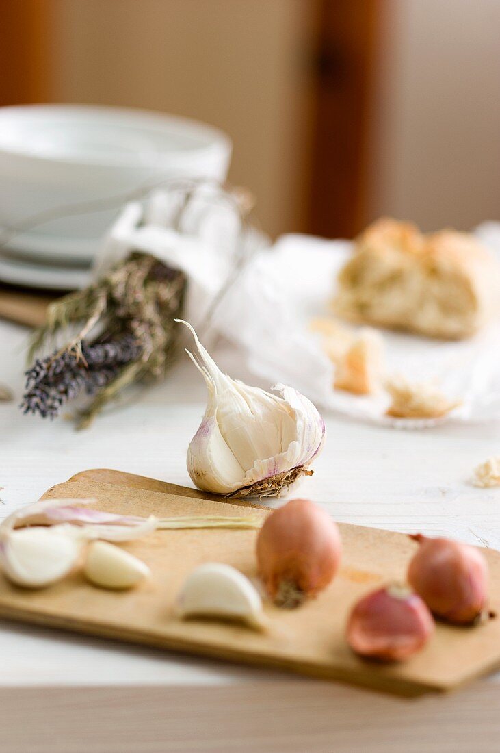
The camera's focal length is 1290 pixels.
Estimate how far from the lens the crumb on cloth seen at (x=417, y=400) is.
24.4 inches.
open gripper how much for the bread crumb seen at (x=351, y=355)?
About 1.4 inches.
Width across the shallot seen at (x=297, y=552), please.
My estimate is 1.1 inches.
Which of the shallot seen at (x=297, y=552) and the bread crumb seen at (x=351, y=355) is at the greater distance from the camera?
The bread crumb, I'd say.
